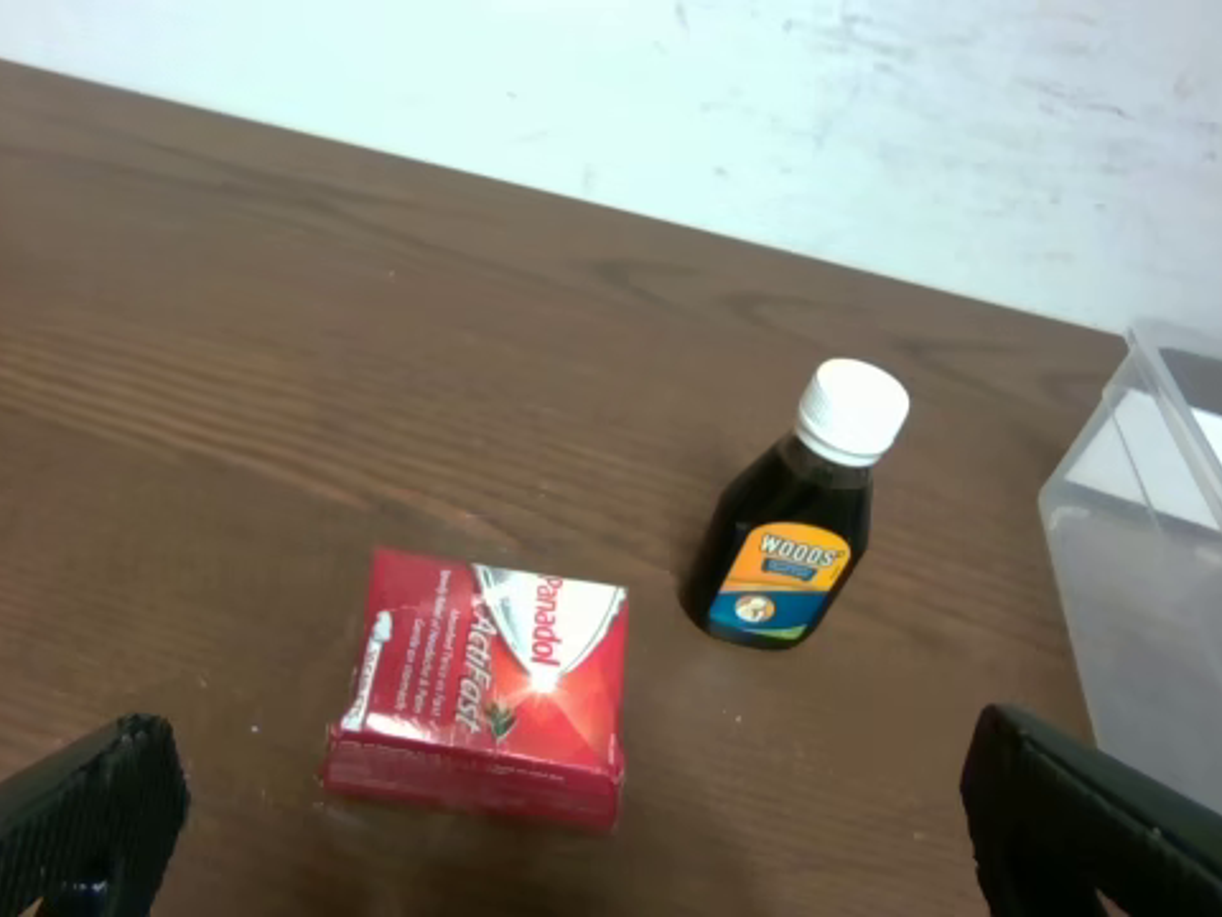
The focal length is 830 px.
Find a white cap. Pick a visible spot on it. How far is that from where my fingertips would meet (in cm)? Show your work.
Where the fingertips would meet: pixel (545, 753), depth: about 9.5 cm
White cap: pixel (854, 408), depth: about 24.9 cm
Forward = object depth - fingertip depth = 24.9 - 9.5 = 15.4 cm
Right of the fingertips: about 9.1 cm
Down from the fingertips: about -4.9 cm
Distance = sqrt(forward^2 + right^2 + down^2) = sqrt(15.4^2 + 9.1^2 + (-4.9)^2) = 18.5 cm
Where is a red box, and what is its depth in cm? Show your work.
Pixel: (484, 689)
Edges: (358, 670), (620, 708)
Apparent size = sqrt((620 - 358)^2 + (708 - 670)^2) = 265 px
Actual size: about 7.7 cm
Depth = focal length * actual size / apparent size = 830 * 7.7 / 265 = 24.1 cm
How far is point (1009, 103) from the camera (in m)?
0.513
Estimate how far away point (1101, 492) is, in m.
0.352
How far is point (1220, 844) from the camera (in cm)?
6.3
